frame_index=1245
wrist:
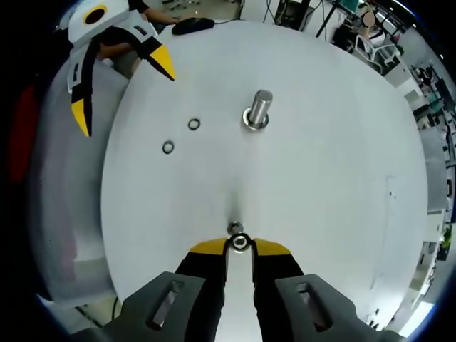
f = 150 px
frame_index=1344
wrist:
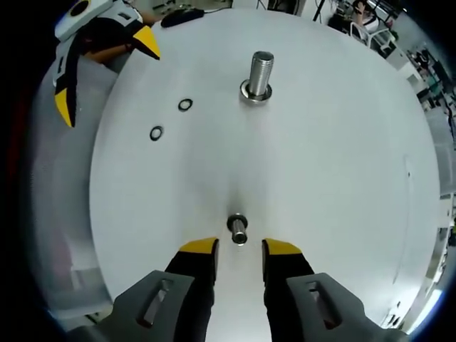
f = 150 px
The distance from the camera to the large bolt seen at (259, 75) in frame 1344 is 118 mm.
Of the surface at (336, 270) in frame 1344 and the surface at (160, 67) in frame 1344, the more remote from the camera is the surface at (160, 67) in frame 1344.
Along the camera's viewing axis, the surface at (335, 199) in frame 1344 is 145 mm out.
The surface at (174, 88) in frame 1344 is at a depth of 169 mm.
